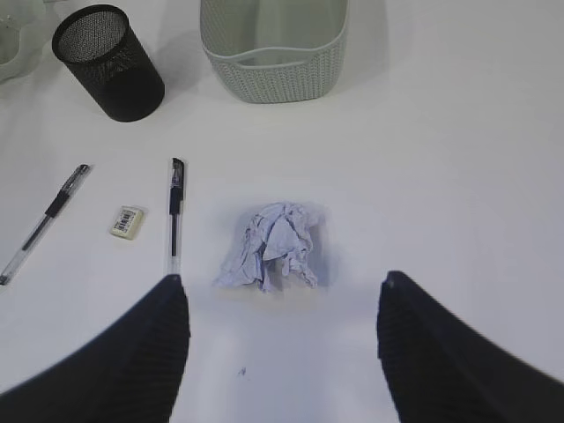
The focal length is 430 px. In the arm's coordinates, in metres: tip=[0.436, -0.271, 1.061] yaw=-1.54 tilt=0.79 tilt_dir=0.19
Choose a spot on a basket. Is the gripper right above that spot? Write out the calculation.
Basket: at (275, 50)
Spot straight below the gripper: (324, 330)
Error right in the picture ≈ -0.029 m
Error up in the picture ≈ 0.246 m
Picture right, in the arm's axes = (cos(yaw), sin(yaw)) = (cos(-1.54), sin(-1.54)) = (0.031, -1.000)
Picture up, in the arm's axes = (-sin(yaw), cos(yaw)) = (1.000, 0.031)
Move = error right · picture right + error up · picture up = -0.029 · (0.031, -1.000) + 0.246 · (1.000, 0.031) = (0.245, 0.037) m
New position = tip + move = (0.436, -0.271) + (0.245, 0.037) = (0.681, -0.234) m
Distance to move = √(0.245² + 0.037²) = 0.248 m
Lined up (within 0.02 m)? 0.248 ≥ 0.02, so no
